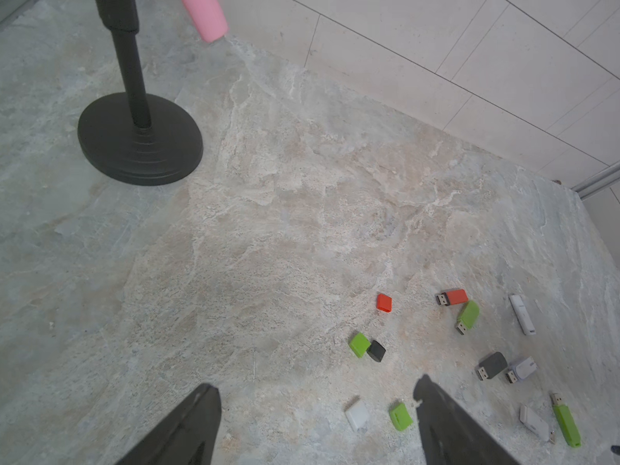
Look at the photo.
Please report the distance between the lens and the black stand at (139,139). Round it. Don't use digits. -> twenty-seven centimetres
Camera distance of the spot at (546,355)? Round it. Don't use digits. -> thirty-five centimetres
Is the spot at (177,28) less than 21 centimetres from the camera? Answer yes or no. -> no
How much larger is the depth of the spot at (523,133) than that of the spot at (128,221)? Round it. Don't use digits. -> thirty-one centimetres
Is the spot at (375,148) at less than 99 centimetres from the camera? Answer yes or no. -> yes
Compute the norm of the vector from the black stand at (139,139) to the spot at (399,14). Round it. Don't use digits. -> forty-one centimetres
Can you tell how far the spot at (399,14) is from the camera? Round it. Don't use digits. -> forty-one centimetres
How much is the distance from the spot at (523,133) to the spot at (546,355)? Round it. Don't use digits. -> forty-four centimetres
